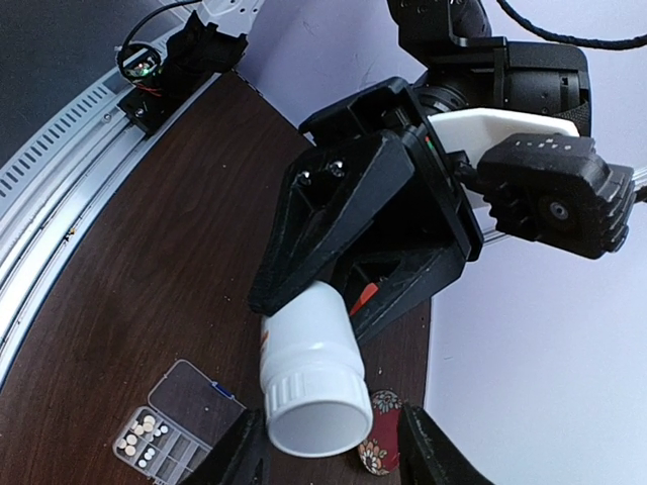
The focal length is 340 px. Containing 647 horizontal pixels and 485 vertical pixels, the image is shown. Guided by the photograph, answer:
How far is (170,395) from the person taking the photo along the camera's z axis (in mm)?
325

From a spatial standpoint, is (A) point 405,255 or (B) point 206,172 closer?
(A) point 405,255

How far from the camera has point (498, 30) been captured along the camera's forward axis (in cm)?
47.0

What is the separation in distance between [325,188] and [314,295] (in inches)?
1.94

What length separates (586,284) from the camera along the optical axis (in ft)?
1.95

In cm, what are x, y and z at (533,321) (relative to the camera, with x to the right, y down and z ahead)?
(44.8, 17.9, 64.4)

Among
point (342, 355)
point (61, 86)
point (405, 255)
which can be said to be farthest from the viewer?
point (61, 86)

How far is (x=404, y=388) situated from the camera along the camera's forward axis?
2.109 ft

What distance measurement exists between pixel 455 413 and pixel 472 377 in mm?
89

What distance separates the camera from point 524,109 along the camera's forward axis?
162mm

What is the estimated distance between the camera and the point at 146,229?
0.37 metres

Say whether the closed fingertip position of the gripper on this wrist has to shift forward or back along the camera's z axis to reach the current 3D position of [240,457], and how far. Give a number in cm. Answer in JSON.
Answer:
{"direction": "back", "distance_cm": 2.5}

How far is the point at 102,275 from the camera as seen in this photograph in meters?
0.32

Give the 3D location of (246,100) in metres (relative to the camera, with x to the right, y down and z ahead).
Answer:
(-0.149, -0.252, 0.576)

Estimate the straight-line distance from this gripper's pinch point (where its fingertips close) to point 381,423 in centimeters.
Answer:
53.8

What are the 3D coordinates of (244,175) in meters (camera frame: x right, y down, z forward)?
(-0.131, -0.100, 0.518)

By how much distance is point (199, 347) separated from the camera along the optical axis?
0.38 m

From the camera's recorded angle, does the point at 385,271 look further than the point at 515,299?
No

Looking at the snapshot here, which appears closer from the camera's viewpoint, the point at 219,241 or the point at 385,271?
the point at 385,271

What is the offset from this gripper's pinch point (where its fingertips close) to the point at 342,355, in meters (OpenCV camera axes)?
(0.002, -0.022, 0.001)

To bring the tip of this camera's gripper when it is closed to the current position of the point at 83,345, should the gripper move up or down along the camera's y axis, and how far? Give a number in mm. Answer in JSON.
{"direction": "down", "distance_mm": 52}

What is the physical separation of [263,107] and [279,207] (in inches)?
20.52

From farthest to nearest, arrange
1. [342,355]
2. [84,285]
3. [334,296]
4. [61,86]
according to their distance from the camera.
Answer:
[61,86] > [84,285] > [334,296] > [342,355]

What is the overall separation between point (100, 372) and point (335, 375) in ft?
1.05

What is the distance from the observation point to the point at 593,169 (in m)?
0.07

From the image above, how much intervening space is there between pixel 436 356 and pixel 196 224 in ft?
2.06
